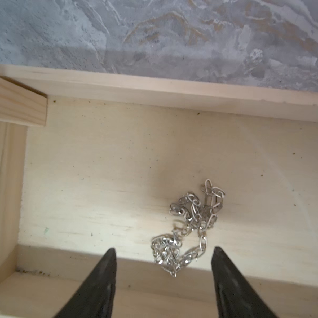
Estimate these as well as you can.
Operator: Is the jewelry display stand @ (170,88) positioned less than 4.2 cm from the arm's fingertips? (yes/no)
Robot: No.
